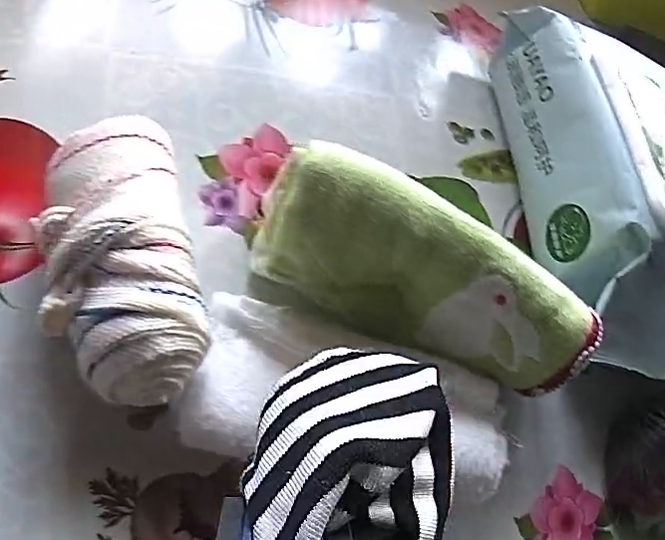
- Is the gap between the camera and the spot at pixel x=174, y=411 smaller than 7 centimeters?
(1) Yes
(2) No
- 2
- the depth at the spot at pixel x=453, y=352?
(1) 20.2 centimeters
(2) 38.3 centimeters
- 1
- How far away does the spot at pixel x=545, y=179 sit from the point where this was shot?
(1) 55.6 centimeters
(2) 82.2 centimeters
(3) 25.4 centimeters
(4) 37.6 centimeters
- 3
